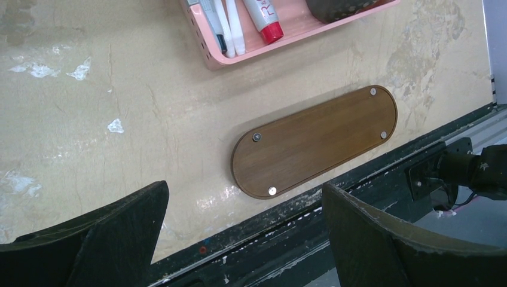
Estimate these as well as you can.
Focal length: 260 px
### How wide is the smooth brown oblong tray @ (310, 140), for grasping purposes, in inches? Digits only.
4.0

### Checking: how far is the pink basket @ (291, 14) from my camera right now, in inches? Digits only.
15.2

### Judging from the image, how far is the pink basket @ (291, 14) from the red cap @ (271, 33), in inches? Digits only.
2.8

